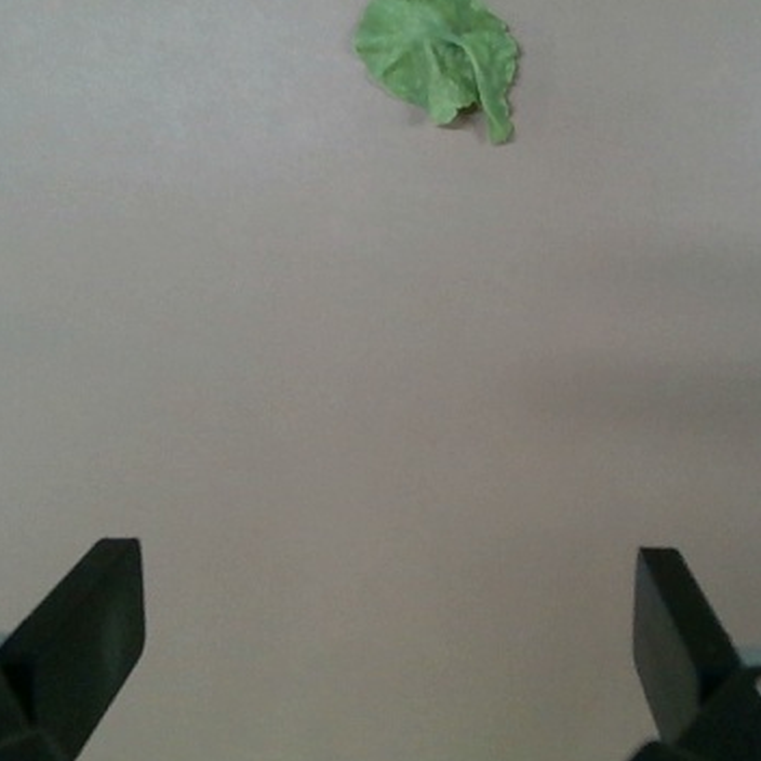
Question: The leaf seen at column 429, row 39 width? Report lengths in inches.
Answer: I'd put it at 4.5 in.

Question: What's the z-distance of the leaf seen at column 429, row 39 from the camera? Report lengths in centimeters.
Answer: About 57.6 cm.

